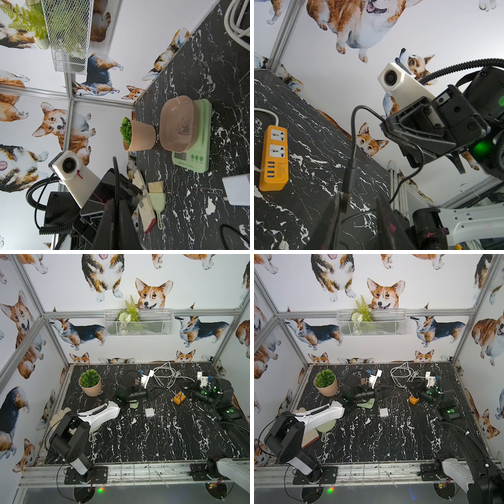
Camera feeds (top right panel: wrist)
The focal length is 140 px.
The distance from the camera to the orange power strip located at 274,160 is 33 centimetres.
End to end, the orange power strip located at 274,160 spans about 16 centimetres.
